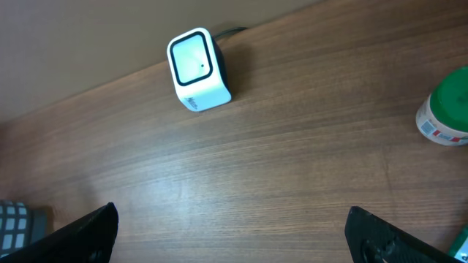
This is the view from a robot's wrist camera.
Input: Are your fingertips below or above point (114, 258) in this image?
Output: above
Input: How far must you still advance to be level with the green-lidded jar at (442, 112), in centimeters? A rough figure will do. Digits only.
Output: 16
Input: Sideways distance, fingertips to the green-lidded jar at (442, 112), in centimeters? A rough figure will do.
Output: 22 right
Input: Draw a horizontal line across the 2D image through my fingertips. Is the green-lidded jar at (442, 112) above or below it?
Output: above
